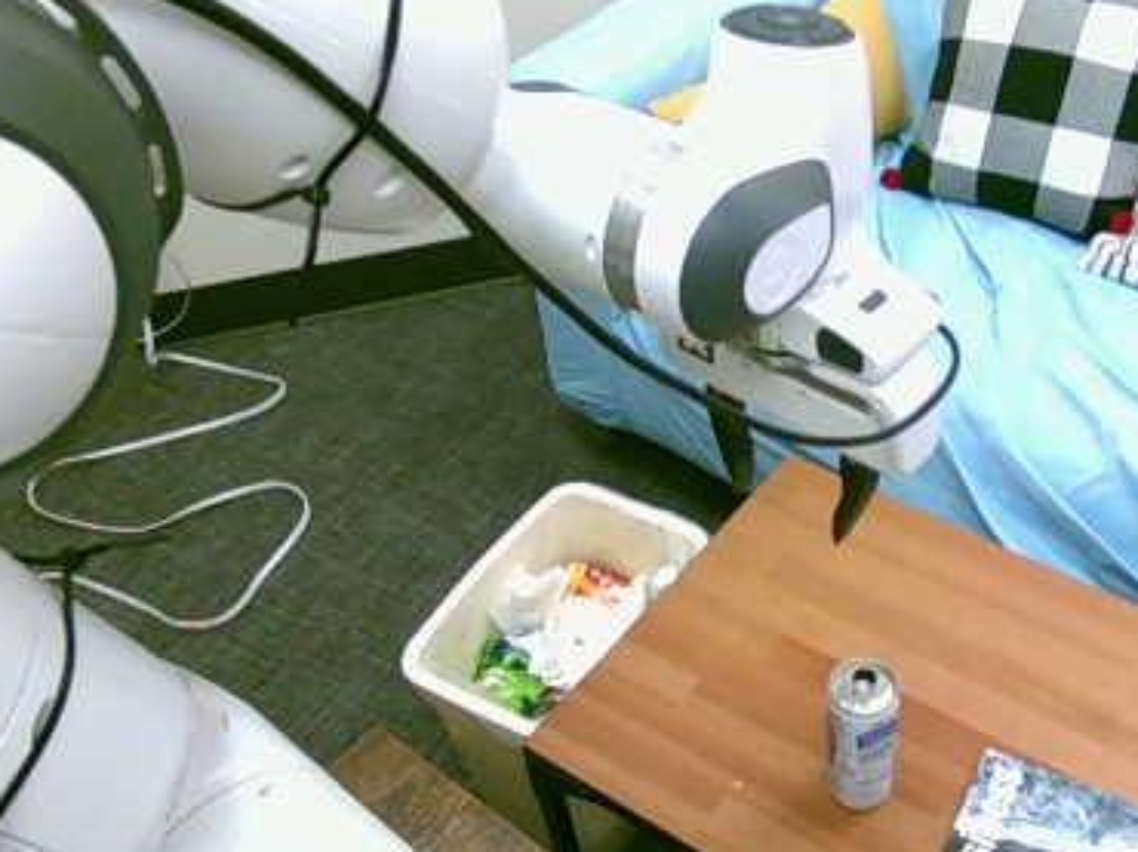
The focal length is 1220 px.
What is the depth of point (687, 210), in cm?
56.5
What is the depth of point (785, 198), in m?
0.576
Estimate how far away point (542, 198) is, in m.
0.600
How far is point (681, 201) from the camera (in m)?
0.567
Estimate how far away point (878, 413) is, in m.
0.718
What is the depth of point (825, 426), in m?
0.756
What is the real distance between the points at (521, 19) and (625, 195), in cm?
18.8
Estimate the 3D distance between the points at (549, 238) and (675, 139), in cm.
7.9
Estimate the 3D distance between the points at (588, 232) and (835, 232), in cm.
12.5
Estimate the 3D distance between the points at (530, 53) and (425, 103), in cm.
5.0
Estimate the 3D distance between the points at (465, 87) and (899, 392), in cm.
36.9
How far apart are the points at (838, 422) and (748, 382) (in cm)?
7.0
